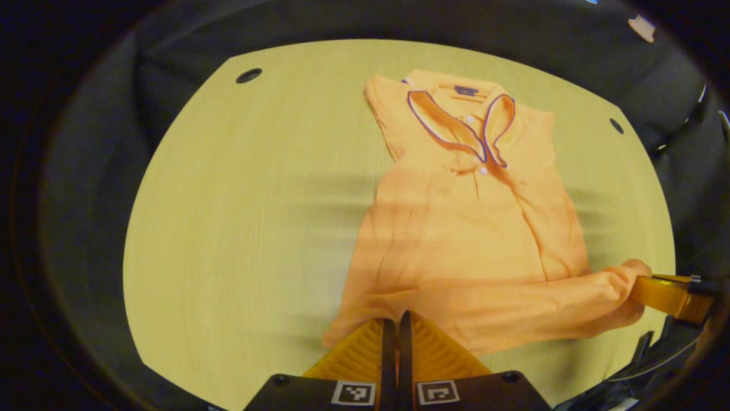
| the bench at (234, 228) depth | 10.8 inches. |
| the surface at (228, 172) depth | 12.6 inches. |
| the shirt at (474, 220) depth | 9.2 inches. |
